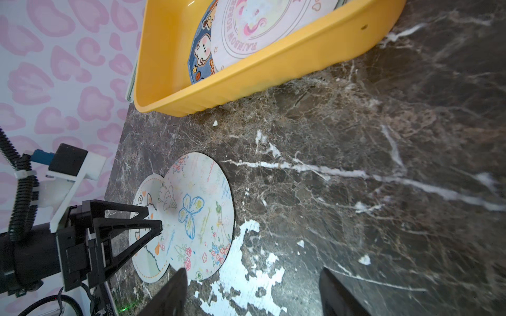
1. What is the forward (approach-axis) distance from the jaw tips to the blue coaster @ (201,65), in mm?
roughly 261 millimeters
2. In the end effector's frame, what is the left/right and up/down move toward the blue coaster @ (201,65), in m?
left 0.084 meters; up 0.086 meters
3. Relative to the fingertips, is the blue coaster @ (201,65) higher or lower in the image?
higher
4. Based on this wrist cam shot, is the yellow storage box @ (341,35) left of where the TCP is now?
nope
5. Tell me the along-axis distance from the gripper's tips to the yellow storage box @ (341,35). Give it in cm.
roughly 8.5 centimeters
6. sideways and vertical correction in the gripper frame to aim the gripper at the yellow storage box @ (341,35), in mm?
right 62 millimeters; up 104 millimeters
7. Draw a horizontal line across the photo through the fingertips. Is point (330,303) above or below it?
below
